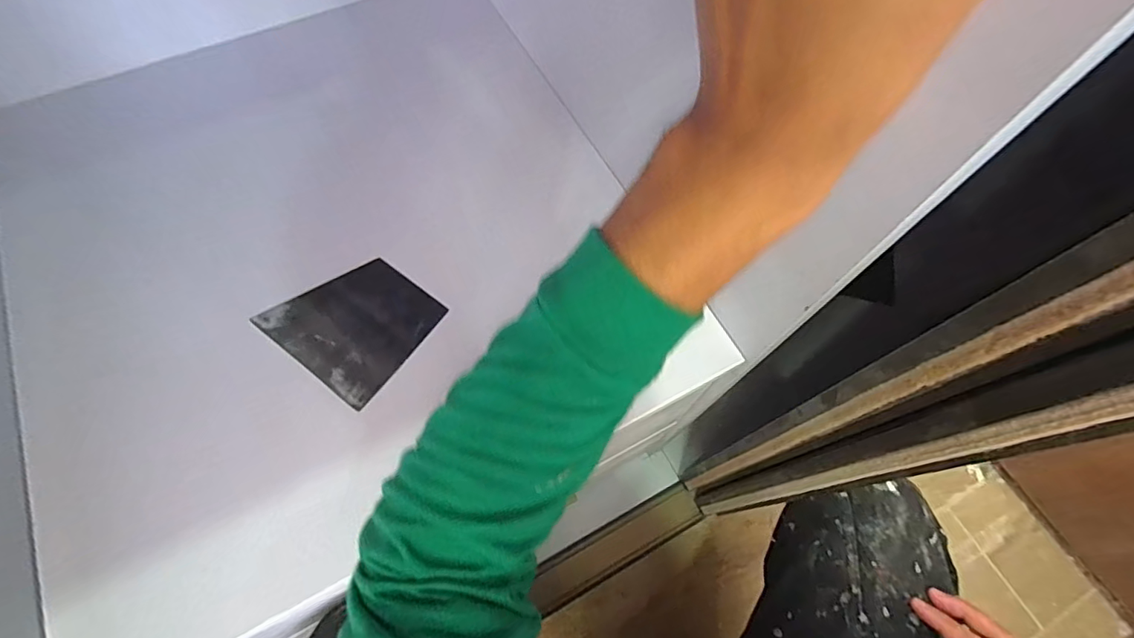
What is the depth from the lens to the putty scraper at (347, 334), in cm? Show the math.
Opposite edges: (253, 315), (363, 407)
Real size across the view ≈ 10.8 cm
Size in the image = √((363 − 253)² + (407 − 315)²) = 143 px
Focal length ≈ 510 px
Distance from the camera = focal length × real size ÷ size in the image = 510 × 10.8 ÷ 143 = 38.5 cm
